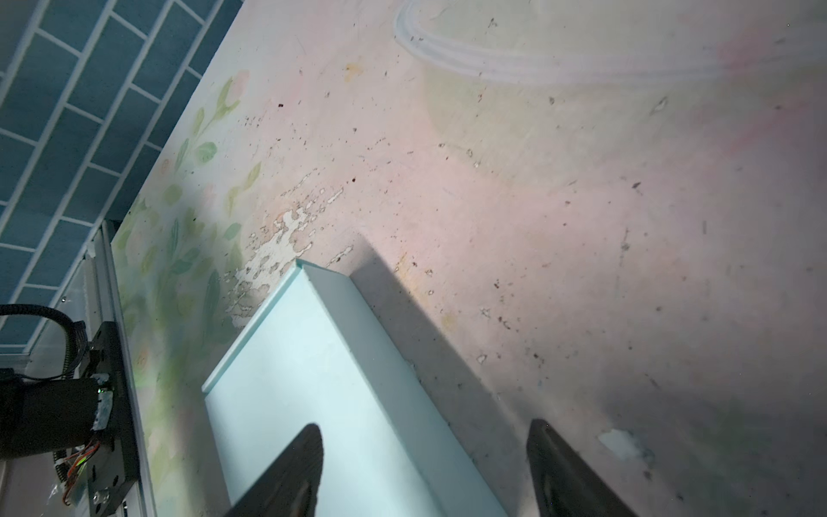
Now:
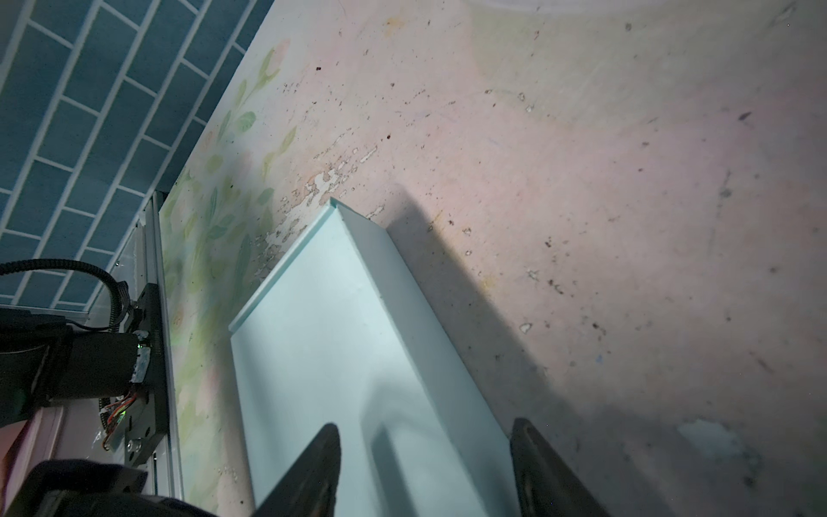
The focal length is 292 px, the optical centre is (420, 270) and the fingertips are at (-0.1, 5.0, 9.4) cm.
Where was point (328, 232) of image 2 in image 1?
[295, 292]
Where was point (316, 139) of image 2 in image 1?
[282, 176]
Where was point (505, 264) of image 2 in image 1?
[462, 303]
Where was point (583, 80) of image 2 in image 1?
[518, 143]
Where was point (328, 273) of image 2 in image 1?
[300, 331]
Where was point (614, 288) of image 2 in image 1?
[548, 324]
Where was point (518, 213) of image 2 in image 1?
[471, 258]
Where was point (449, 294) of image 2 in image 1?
[416, 329]
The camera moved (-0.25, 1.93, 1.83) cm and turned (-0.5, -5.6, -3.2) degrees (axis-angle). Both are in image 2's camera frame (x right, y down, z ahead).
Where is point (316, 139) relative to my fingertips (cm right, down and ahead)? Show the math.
In image 1: (282, 176)
Lens distortion: small
Without the rotation = (282, 176) rotated by (0.5, 5.6, 3.2) degrees = (320, 170)
Shift in y = 170 - 139 = 31 px
Pixels from centre = 170 - 270 = -100 px
Depth = (focal length × move down - pixels from centre × move ahead) / shift = (292 × 1.93 - (-100) × 1.83) / 31 = (563.56 - (-183)) / 31 = 746.56 / 31 = 24.1 cm
Right of the camera ≈ -8.6 cm
Down from the camera ≈ -10.1 cm
From the fingertips = (right, down, depth) - fingertips = (-8.6, -10.1, 24.1) - (-0.1, 5.0, 9.4) = (-8.5, -15.1, 14.7) cm
Would closing now pinch that exact spot? no
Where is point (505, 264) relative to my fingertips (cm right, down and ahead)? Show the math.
In image 1: (462, 303)
Lens distortion: small
Without the rotation = (462, 303) rotated by (0.5, 5.6, 3.2) degrees = (490, 304)
Shift in y = 304 - 264 = 40 px
Pixels from centre = 304 - 270 = 34 px
Depth = (focal length × move down - pixels from centre × move ahead) / shift = (292 × 1.93 - 34 × 1.83) / 40 = (563.56 - 62.22) / 40 = 501.34 / 40 = 12.5 cm
Right of the camera = (x - centre x) × depth / focal length = (505 - 420) × 12.5 / 292 = 3.6 cm
Down from the camera = (y - centre y) × depth / focal length = (264 - 270) × 12.5 / 292 = -0.3 cm
From the fingertips = (right, down, depth) - fingertips = (3.6, -0.3, 12.5) - (-0.1, 5.0, 9.4) = (3.7, -5.3, 3.1) cm
Would closing now pinch that exact spot? no
